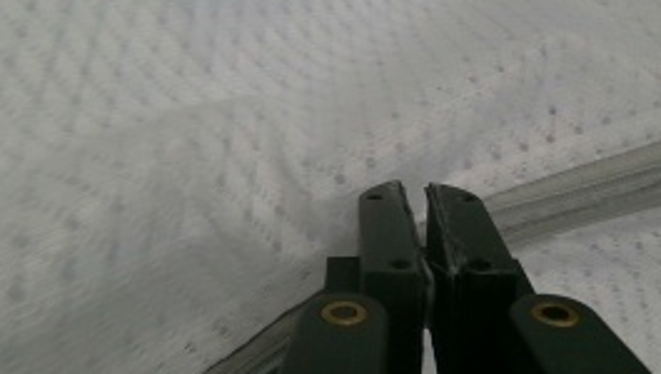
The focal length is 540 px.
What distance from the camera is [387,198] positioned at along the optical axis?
0.104m

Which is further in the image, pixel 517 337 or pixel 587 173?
pixel 587 173

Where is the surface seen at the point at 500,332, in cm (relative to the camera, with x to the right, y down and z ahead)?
(2.3, 1.9, 7.0)

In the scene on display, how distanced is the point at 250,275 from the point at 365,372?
5.3 centimetres

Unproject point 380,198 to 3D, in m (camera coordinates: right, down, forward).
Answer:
(0.010, 0.002, 0.104)

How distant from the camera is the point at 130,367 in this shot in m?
0.096

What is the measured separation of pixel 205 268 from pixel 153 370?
0.021m

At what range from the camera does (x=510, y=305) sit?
2.86 inches

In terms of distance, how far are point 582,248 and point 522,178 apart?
35mm

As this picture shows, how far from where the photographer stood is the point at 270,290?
4.28 inches

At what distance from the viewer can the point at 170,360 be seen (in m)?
0.098

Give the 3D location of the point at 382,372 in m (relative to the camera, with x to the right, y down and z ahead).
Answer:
(0.006, 0.021, 0.060)

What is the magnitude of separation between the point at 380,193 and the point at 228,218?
0.031 meters

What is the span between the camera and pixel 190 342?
0.100 meters

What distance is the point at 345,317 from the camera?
7.2cm

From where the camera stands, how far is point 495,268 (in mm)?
74

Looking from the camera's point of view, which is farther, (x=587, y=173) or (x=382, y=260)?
(x=587, y=173)

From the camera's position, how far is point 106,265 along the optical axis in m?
0.097
